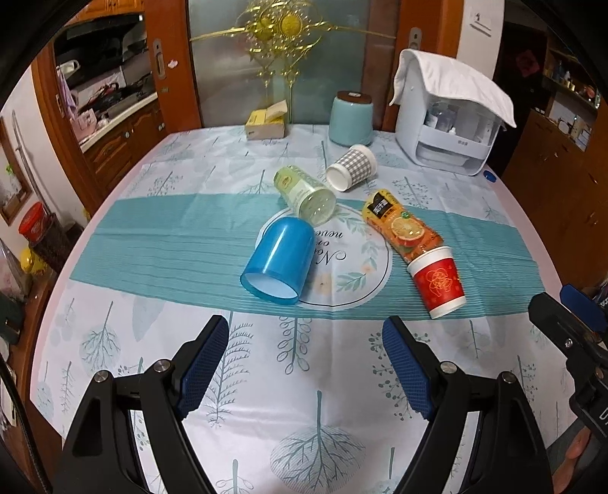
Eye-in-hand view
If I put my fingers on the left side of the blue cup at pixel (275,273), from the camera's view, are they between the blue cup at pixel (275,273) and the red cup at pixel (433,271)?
no
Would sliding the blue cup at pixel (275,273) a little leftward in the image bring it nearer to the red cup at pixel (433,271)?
no
